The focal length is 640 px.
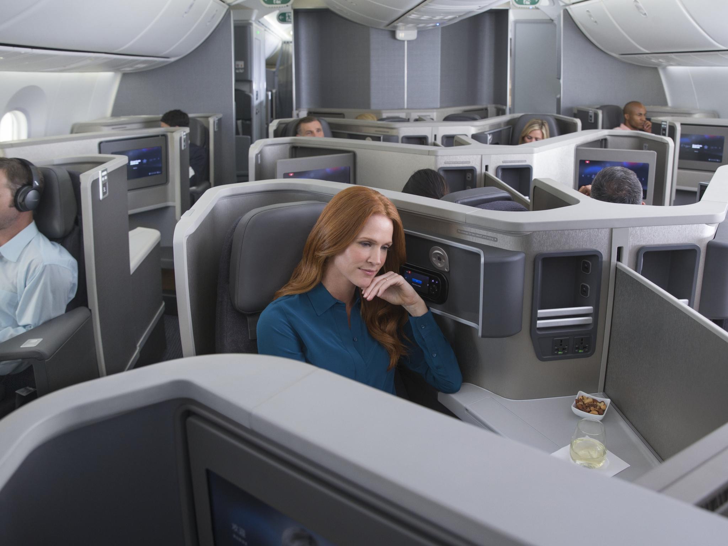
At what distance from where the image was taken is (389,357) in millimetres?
1869

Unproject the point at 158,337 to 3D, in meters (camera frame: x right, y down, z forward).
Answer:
(-1.23, 0.38, 3.83)

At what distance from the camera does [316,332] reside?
1758 mm

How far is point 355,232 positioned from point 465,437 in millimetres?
1174

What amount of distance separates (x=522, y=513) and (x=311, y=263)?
1.36 m

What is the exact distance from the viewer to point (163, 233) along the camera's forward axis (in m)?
5.60

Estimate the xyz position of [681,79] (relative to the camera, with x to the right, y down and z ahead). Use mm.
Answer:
(4320, -2631, 8750)

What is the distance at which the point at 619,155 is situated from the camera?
145 inches

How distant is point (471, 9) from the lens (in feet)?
26.5

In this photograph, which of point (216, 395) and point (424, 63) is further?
point (424, 63)

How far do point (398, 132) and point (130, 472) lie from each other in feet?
13.0

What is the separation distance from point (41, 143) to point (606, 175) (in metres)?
2.94

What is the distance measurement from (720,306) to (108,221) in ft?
7.79

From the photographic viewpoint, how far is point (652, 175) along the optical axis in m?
3.68

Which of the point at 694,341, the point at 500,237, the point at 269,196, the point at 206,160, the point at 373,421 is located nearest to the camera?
the point at 373,421

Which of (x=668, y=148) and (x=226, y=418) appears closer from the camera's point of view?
(x=226, y=418)

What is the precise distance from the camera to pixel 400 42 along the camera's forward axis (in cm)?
1089

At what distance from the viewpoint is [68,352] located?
2.39 meters

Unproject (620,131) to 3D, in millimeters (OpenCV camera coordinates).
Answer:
(1672, -925, 4195)

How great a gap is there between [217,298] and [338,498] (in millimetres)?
1490

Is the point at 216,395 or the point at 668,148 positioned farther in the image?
the point at 668,148

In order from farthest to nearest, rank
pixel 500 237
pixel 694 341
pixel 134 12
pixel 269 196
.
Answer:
pixel 134 12 → pixel 269 196 → pixel 500 237 → pixel 694 341

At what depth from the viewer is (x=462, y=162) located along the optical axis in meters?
3.09
